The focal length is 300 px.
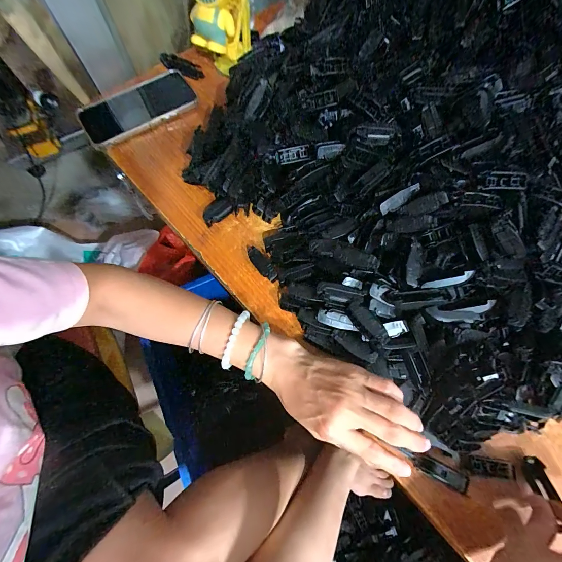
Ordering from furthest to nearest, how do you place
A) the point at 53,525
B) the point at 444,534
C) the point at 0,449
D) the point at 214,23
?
the point at 214,23, the point at 444,534, the point at 53,525, the point at 0,449

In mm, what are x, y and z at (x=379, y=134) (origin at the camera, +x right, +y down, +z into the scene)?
(108, -160, 324)

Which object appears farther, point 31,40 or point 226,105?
point 31,40

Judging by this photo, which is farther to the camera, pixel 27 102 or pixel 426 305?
pixel 27 102

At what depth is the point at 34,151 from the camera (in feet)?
3.29

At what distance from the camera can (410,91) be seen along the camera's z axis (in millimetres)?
360

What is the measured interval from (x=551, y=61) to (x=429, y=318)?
357 millimetres

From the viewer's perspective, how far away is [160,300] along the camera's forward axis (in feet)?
0.98

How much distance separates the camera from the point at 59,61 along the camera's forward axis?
0.55 meters

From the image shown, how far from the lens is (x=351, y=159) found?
1.059 ft

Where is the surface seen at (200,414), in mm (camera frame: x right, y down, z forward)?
(-188, 309, 686)

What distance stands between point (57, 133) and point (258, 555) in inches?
52.95

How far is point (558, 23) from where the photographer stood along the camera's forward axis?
14.14 inches

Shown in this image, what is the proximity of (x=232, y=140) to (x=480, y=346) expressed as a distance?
358 millimetres

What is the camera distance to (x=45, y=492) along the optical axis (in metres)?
0.25

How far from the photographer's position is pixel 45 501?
24.5cm

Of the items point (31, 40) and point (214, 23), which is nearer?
point (214, 23)

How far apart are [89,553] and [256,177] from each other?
0.38 m

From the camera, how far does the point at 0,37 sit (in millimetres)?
1360

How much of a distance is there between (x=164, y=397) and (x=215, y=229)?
491 mm

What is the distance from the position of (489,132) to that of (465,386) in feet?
0.85

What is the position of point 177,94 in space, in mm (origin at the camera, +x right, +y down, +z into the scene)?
(-164, -297, 470)

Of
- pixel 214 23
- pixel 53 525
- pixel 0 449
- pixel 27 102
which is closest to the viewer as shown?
pixel 0 449
